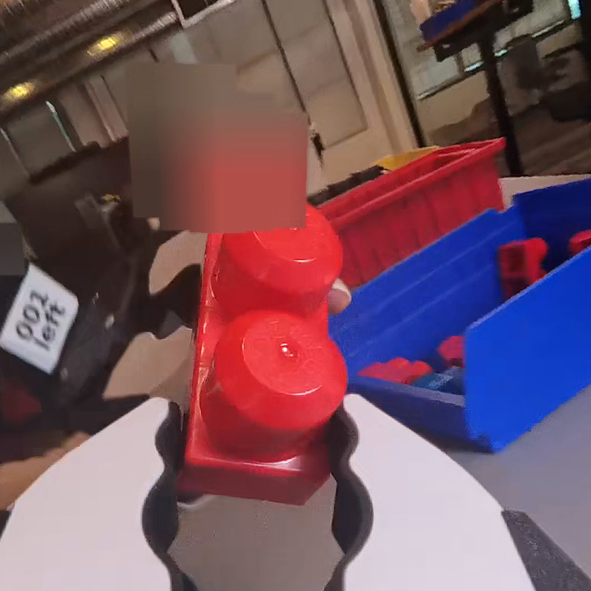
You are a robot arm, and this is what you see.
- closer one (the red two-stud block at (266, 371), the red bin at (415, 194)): red two-stud block
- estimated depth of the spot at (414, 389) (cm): 45.2
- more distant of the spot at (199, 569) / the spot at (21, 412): spot at (21, 412)
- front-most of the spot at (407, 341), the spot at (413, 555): spot at (413, 555)
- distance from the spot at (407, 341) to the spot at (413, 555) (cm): 53.8
